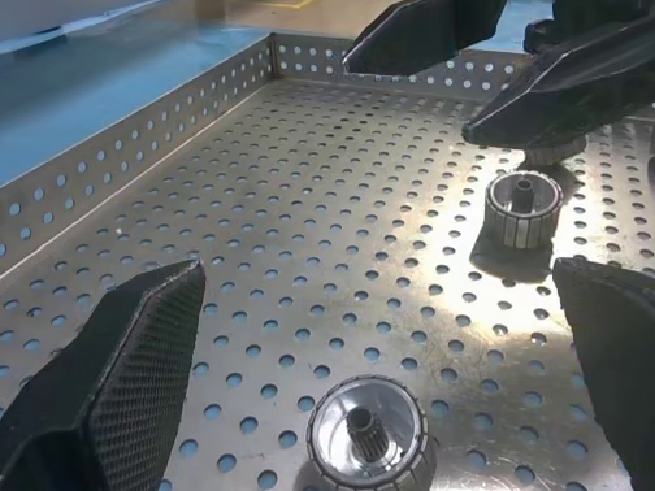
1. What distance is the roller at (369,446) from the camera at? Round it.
Its depth is about 15 cm.
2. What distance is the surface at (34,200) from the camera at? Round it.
Its depth is about 26 cm.
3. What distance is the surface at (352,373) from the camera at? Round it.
Its depth is about 19 cm.
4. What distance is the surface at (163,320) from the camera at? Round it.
Its depth is about 8 cm.
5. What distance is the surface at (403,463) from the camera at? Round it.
Its depth is about 14 cm.
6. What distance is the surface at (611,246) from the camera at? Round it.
Its depth is about 25 cm.
